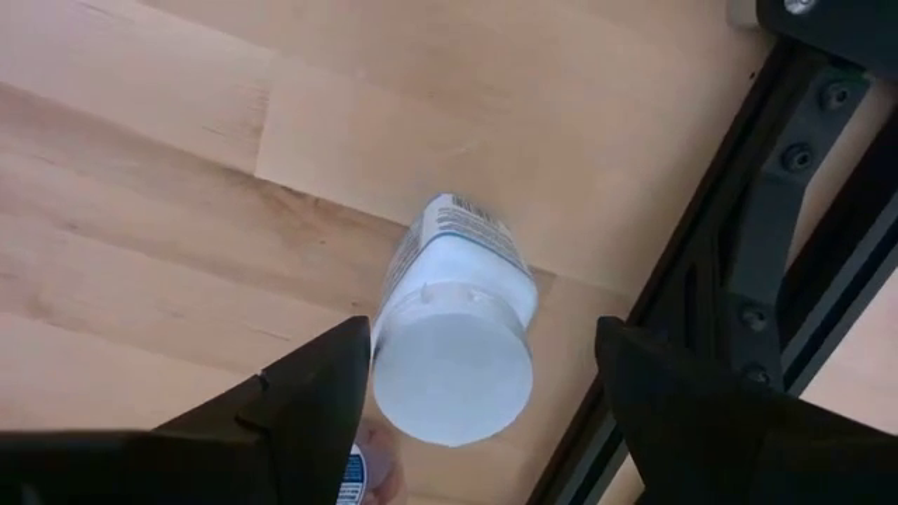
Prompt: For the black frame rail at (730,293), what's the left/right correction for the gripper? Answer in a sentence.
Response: The left-right offset of the black frame rail at (730,293) with respect to the end effector is 8.1 centimeters to the right.

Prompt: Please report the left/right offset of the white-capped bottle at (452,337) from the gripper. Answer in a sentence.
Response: The lateral shift required before the jaws line up with the white-capped bottle at (452,337) is 0.9 centimeters to the left.

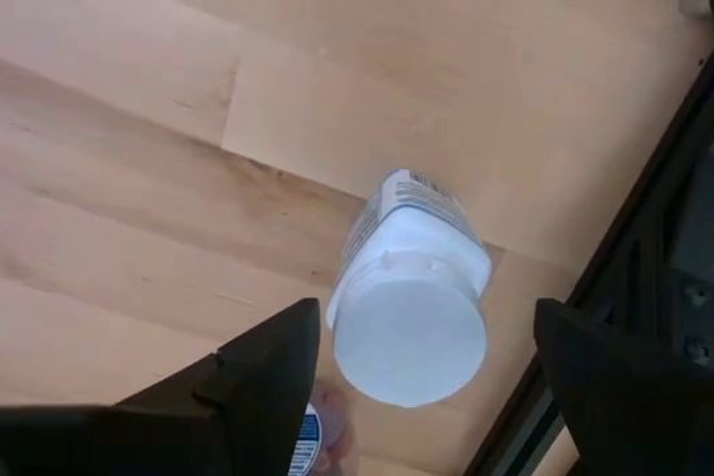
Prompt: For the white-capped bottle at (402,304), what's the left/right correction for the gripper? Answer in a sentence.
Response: The left-right offset of the white-capped bottle at (402,304) with respect to the end effector is 0.8 centimeters to the left.

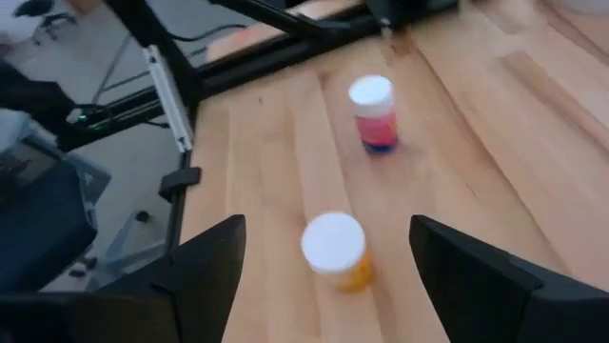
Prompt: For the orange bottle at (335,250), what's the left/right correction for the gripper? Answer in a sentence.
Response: The left-right offset of the orange bottle at (335,250) with respect to the end effector is 1.2 centimeters to the right.

